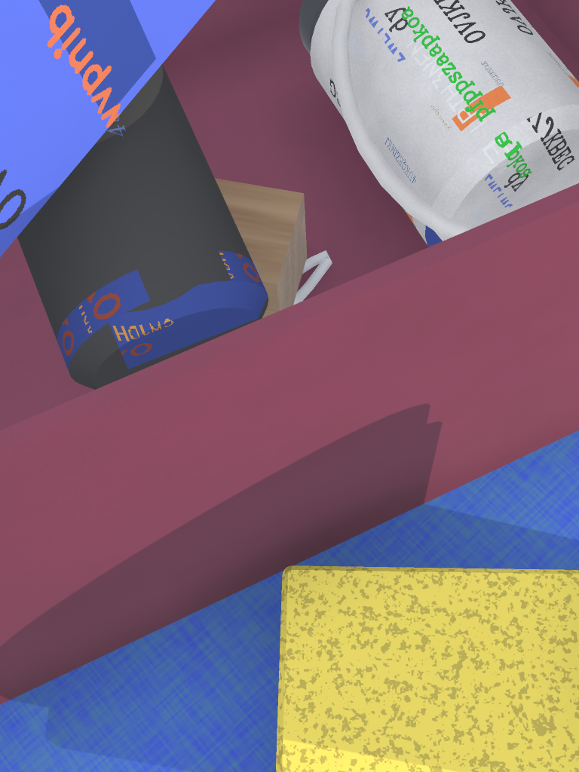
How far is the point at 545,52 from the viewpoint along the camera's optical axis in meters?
0.36

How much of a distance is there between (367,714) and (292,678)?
0.03 meters

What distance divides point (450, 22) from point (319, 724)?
25.3cm

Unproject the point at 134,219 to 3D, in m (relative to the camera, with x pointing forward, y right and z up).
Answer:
(0.293, -0.047, 0.050)

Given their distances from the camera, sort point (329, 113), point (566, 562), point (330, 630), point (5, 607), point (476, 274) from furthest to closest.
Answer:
1. point (329, 113)
2. point (566, 562)
3. point (330, 630)
4. point (5, 607)
5. point (476, 274)

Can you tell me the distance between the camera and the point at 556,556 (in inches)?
14.02

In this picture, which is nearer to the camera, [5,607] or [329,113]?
[5,607]

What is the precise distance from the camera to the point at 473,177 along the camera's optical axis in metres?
0.34

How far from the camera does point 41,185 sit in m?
0.28

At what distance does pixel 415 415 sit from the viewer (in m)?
0.29

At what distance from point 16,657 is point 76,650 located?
2.6 centimetres

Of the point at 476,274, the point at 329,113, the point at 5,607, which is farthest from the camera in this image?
the point at 329,113

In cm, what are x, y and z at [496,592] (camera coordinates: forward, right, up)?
(31.6, 6.8, -6.8)

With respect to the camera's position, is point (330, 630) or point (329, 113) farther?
point (329, 113)

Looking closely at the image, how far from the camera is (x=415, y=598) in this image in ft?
1.04

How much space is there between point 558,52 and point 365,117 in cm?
14.1

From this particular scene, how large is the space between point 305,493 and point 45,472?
105 millimetres

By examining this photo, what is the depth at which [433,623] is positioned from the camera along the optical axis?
0.31 meters

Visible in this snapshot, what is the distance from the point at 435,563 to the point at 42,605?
0.483 feet

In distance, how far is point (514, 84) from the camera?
344 millimetres

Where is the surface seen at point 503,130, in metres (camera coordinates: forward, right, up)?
(0.338, 0.075, 0.090)

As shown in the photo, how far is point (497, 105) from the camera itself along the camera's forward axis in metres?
0.34

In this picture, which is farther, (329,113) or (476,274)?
(329,113)
